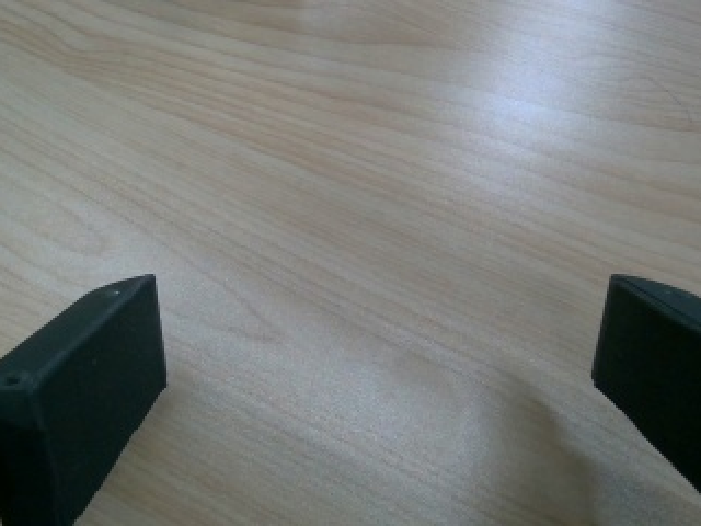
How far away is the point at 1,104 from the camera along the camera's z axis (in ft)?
0.45

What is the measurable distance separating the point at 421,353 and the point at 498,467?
1.11 inches

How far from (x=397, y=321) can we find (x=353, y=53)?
10.4 centimetres

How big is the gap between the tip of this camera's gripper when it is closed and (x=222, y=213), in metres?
0.05

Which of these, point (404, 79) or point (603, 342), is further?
point (404, 79)

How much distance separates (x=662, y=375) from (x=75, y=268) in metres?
0.12

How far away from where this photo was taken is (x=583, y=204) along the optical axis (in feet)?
0.46

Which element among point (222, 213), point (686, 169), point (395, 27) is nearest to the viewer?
point (222, 213)

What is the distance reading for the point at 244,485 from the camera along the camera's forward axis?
91 millimetres

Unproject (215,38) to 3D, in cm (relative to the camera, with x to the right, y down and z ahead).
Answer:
(-4.7, -7.9, 16.5)

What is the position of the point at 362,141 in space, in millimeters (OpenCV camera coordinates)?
(4, -37, 145)

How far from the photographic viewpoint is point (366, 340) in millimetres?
111

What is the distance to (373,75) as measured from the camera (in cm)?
16.3

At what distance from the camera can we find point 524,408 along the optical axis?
0.11 meters

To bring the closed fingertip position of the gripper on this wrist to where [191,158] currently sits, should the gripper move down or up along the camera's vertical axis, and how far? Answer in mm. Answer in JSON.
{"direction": "up", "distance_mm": 36}

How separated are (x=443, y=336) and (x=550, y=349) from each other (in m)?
0.03

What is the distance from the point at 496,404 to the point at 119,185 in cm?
11.0

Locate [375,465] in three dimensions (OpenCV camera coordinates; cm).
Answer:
(0.5, 4.1, 9.6)

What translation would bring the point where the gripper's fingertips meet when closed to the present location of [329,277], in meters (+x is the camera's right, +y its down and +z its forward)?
(-0.011, -0.003, 0.006)

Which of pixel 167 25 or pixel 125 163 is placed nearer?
pixel 125 163

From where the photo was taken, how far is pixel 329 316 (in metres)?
0.11

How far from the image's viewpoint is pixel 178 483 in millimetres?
90

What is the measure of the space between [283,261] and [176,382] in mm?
38

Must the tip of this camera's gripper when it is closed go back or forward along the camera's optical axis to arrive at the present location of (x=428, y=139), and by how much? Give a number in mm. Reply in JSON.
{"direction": "forward", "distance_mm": 37}

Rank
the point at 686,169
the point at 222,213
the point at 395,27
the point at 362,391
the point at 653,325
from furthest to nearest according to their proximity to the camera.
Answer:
the point at 395,27 > the point at 686,169 > the point at 222,213 > the point at 362,391 > the point at 653,325

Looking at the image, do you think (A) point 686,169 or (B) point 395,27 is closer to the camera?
(A) point 686,169

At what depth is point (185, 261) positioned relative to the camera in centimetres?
11.6
